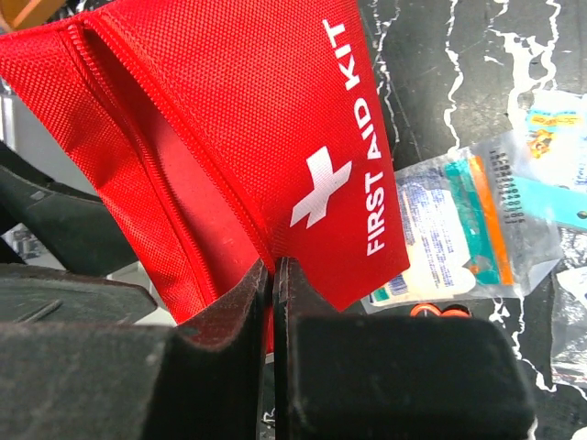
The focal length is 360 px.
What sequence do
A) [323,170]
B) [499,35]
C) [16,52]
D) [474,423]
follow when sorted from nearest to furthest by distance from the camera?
[474,423]
[16,52]
[323,170]
[499,35]

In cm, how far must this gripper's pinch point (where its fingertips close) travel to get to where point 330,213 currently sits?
3.7

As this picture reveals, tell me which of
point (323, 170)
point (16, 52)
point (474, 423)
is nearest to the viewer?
point (474, 423)

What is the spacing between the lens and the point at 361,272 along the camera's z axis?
0.20 m

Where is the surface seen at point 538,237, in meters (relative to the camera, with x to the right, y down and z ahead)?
(0.144, 0.008, 0.211)

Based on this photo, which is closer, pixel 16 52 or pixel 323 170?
pixel 16 52

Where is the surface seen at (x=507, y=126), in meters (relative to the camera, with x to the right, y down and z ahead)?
(0.126, -0.058, 0.211)

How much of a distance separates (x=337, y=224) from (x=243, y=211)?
5.6 centimetres

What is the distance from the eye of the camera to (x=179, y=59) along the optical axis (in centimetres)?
11.3

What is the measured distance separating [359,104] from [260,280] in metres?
0.09

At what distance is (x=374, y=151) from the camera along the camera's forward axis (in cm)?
17.4

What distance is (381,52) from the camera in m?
0.24

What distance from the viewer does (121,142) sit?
14.4 cm

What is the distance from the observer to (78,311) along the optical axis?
0.15 meters

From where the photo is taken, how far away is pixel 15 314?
5.65 inches

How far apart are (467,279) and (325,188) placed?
135 mm

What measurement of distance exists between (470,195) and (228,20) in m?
0.18

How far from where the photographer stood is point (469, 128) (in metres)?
0.22

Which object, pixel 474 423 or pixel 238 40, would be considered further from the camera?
pixel 238 40

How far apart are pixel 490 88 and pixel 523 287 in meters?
0.12

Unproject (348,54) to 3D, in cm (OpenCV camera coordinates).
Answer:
(2.3, -7.2, 15.2)

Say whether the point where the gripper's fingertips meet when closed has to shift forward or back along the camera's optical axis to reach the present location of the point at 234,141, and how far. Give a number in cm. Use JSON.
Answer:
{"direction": "back", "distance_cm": 2.1}

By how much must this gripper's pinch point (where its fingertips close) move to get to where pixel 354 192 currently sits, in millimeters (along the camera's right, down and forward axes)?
(37, -31, 24)

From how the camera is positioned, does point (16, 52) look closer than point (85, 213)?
Yes

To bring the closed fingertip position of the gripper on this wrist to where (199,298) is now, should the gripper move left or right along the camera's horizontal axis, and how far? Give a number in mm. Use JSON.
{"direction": "left", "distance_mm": 36}

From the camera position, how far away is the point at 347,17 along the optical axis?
0.15 meters

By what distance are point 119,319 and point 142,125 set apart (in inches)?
3.23
